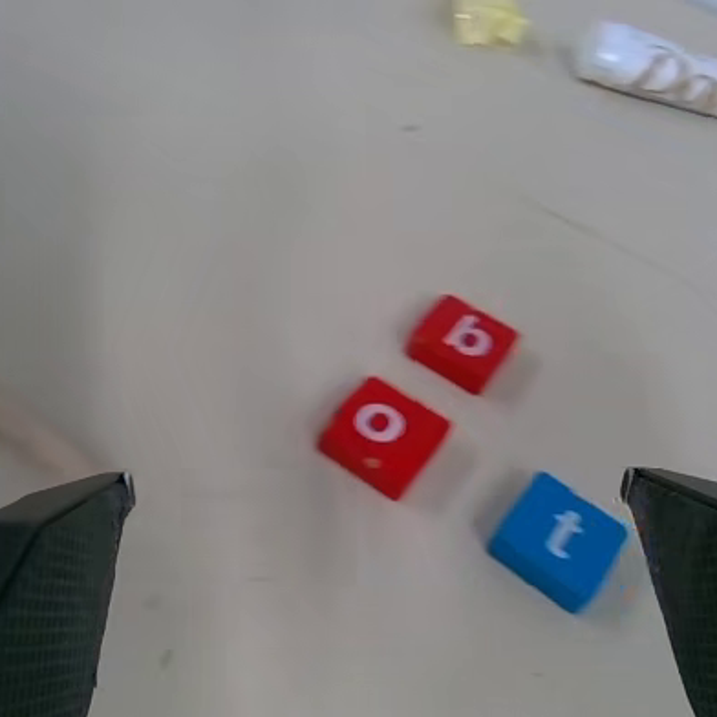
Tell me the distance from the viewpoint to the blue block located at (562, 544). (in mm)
Looks like 199 mm.
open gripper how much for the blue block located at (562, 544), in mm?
Somewhere near 30 mm.
